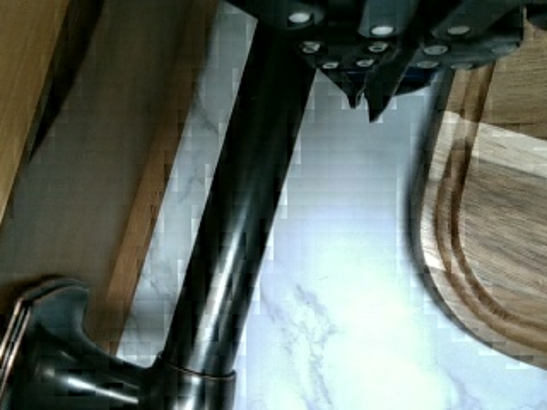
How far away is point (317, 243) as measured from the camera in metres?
0.227

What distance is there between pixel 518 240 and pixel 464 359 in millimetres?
54

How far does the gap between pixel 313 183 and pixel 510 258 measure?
0.280ft

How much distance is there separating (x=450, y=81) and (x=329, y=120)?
0.052m

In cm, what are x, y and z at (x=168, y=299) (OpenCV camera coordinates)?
(-4.4, 4.0, 22.1)

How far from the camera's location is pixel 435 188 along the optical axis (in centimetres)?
22.0

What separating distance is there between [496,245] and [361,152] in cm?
6.7

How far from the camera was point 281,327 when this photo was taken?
225 mm

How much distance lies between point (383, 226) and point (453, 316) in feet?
0.155

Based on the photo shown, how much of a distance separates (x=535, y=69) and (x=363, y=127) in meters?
0.073

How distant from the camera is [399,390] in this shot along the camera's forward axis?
0.732ft

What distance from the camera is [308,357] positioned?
0.737 feet

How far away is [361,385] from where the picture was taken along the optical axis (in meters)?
0.224

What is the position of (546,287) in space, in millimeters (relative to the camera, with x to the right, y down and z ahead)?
(110, 34, 217)

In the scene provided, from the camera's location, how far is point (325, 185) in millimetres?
228

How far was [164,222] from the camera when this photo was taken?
0.222 m

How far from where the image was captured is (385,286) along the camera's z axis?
0.226m

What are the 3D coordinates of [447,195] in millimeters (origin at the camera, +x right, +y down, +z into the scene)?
(72, -4, 220)
